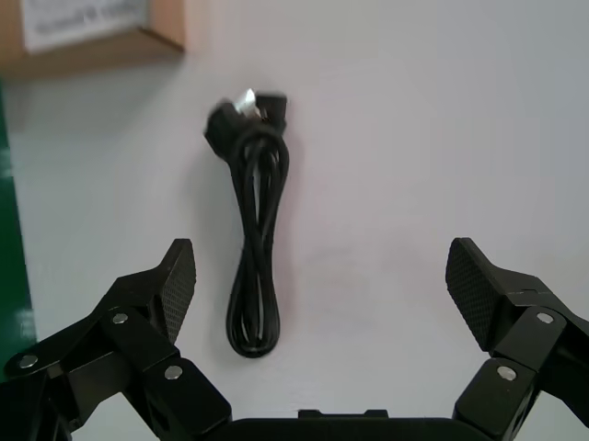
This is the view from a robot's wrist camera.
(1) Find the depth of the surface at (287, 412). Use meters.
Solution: About 0.346 m from the camera.
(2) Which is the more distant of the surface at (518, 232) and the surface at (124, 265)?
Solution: The surface at (124, 265), by depth.
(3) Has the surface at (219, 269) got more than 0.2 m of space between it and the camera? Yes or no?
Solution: yes
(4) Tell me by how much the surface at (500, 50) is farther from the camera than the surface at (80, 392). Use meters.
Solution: 0.158 m.
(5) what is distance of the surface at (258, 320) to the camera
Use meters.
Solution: It's 0.306 m away.
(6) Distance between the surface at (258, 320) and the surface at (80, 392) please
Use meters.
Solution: Around 0.214 m.
